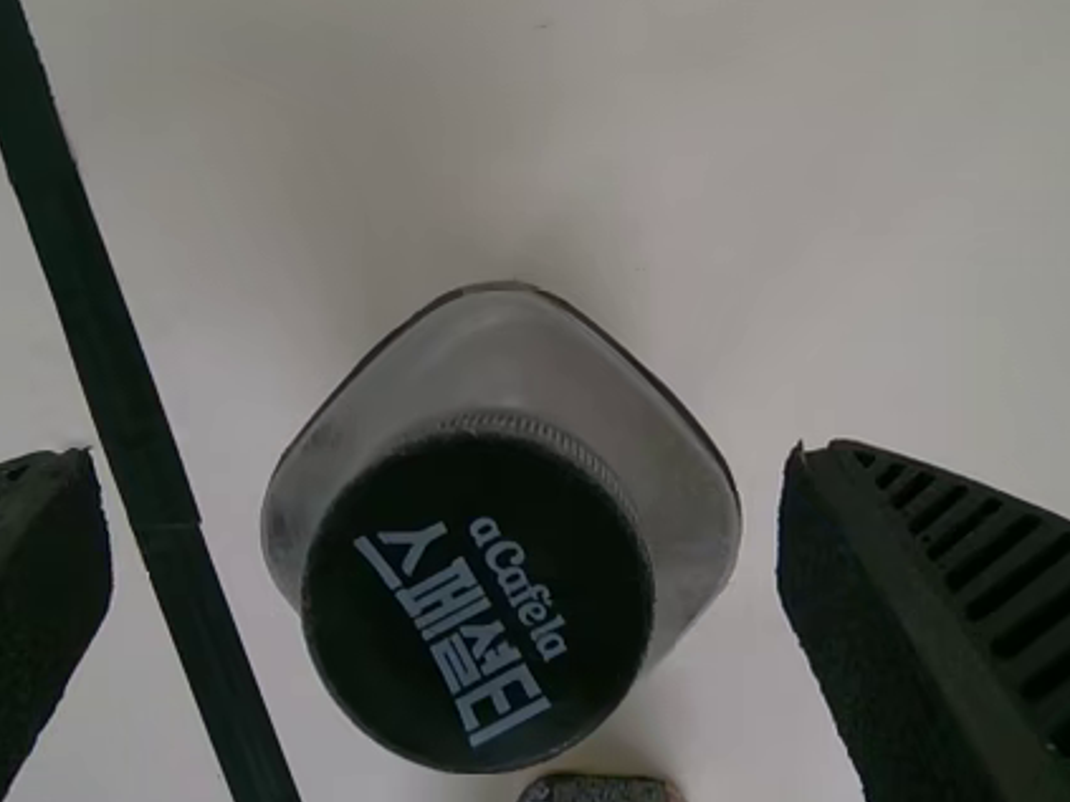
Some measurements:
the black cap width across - 1.5 in
